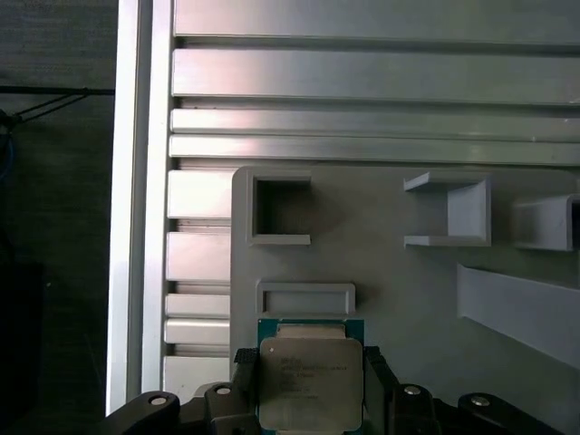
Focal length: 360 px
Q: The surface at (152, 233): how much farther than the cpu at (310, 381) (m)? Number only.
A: 0.085
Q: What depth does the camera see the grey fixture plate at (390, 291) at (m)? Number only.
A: 0.222
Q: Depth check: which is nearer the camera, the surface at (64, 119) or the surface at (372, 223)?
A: surface at (372, 223)
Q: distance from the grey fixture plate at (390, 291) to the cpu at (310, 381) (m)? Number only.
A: 0.096
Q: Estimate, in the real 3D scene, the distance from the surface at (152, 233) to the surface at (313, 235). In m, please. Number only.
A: 0.103
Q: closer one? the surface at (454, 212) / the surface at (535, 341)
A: surface at (535, 341)
